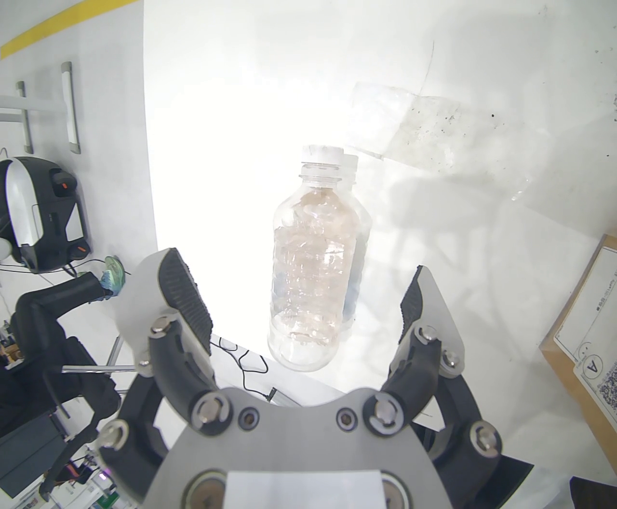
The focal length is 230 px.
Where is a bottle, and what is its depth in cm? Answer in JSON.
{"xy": [315, 223], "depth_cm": 16.7}
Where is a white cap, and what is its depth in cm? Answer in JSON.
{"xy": [314, 154], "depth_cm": 15.2}
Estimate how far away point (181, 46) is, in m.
0.208
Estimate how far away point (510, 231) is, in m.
0.157
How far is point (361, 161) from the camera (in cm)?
18.2
